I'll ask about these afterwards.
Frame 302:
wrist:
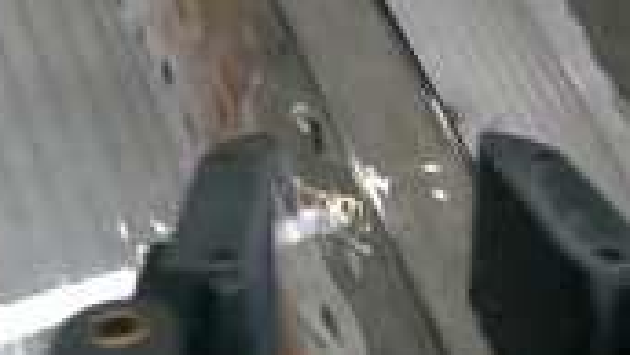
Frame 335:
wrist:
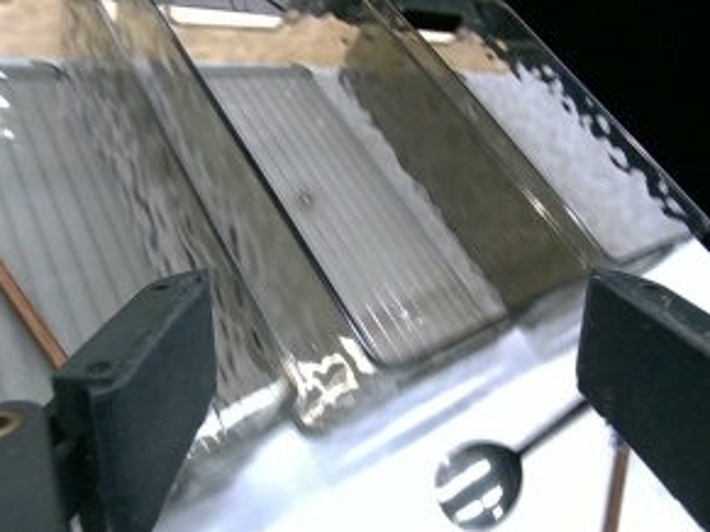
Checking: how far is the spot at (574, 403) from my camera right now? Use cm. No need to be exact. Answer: 32 centimetres
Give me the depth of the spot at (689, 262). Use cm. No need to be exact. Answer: 49 centimetres
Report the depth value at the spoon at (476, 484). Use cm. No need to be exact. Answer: 26 centimetres
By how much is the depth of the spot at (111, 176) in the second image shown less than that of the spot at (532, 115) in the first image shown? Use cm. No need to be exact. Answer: 5 centimetres
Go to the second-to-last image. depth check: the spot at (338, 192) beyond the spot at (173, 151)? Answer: no
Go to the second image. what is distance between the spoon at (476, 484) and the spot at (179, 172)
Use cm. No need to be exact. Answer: 20 centimetres
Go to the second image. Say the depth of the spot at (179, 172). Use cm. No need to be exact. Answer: 20 centimetres
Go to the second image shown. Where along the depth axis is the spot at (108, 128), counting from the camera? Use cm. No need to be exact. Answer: 26 centimetres
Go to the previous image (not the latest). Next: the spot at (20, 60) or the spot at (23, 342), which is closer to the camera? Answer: the spot at (23, 342)
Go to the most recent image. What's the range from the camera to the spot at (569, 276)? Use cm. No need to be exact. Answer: 28 centimetres
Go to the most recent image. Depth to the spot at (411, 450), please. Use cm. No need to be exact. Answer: 26 centimetres
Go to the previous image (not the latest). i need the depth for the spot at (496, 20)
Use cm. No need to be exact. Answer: 33 centimetres
